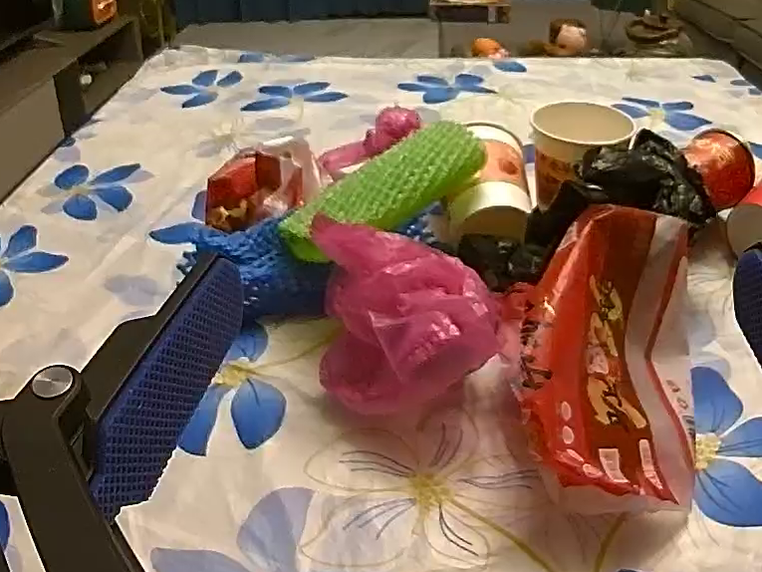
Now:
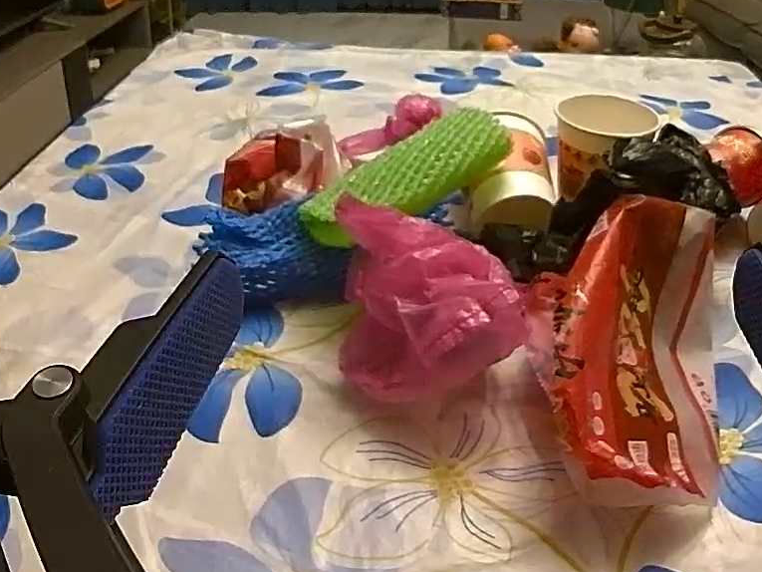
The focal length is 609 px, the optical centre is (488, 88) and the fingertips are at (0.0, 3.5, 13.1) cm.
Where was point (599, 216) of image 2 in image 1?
[568, 228]
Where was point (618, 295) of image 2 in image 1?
[587, 306]
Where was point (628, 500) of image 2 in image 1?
[601, 507]
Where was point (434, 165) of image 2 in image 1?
[409, 181]
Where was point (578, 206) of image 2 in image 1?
[552, 216]
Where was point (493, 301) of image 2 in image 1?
[462, 315]
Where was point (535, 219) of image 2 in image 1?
[511, 230]
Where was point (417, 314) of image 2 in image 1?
[391, 329]
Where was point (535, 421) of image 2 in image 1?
[511, 430]
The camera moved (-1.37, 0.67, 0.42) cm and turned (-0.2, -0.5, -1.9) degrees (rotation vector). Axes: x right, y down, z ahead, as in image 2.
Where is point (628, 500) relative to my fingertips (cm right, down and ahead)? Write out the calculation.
In image 1: (601, 507)
Lens distortion: too large to triangulate
Depth by eye ≈ 18.8 cm
Right of the camera ≈ 5.3 cm
Down from the camera ≈ 15.7 cm
Offset = (right, down, depth) − fingertips = (5.3, 15.7, 18.8) − (0.0, 3.5, 13.1) = (5.3, 12.2, 5.7) cm
Between the fingers? no
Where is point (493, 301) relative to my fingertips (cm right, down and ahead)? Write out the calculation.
In image 1: (462, 315)
Lens distortion: small
Without the rotation = (462, 315) rotated by (0.2, 0.5, 1.9) degrees = (460, 312)
Disparity in x = 460 − 493 = -33 px
Pixels from centre = 460 − 488 = -28 px
Depth = (focal length × move right − pixels from centre × move ahead) / disparity = (609 × (-1.37) − (-28) × 0.42) / (-33) = (-834.33 − (-11.76)) / (-33) = -822.57 / (-33) = 24.9 cm
Right of the camera ≈ 0.2 cm
Down from the camera ≈ 9.1 cm
Offset = (right, down, depth) − fingertips = (0.2, 9.1, 24.9) − (0.0, 3.5, 13.1) = (0.2, 5.6, 11.8) cm
Between the fingers? no
